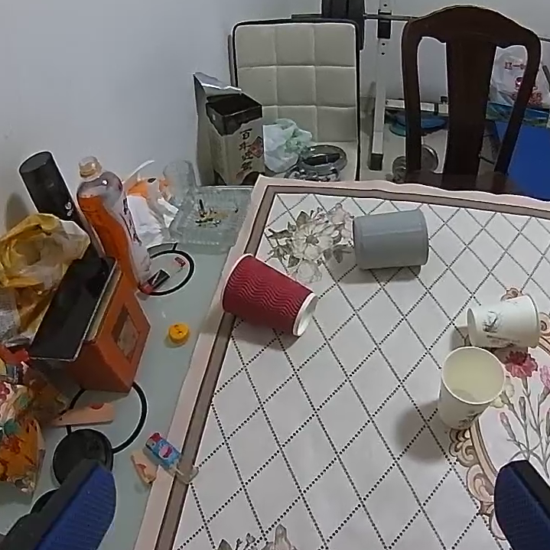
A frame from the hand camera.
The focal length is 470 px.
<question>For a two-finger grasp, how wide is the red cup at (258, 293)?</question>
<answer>My estimate is 0.077 metres.</answer>
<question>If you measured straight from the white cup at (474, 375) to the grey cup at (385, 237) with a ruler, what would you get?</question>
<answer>Approximately 0.250 metres.</answer>
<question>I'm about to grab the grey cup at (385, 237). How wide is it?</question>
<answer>0.107 metres, roughly.</answer>
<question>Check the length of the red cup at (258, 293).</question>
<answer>I'd guess 0.120 metres.</answer>
